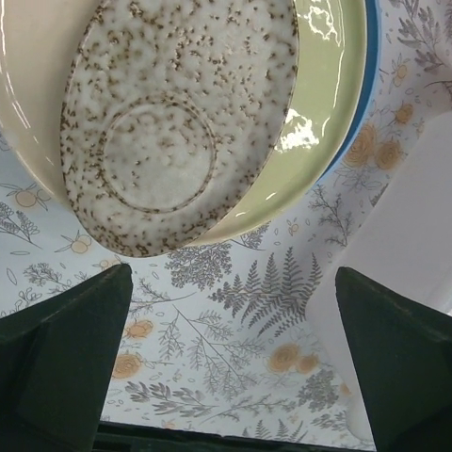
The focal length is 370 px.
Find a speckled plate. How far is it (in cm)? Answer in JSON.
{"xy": [180, 89], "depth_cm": 19.7}
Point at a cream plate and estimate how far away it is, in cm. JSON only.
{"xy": [27, 40], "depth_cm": 16.5}
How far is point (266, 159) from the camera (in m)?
0.22
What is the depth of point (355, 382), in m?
0.28
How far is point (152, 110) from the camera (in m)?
0.20
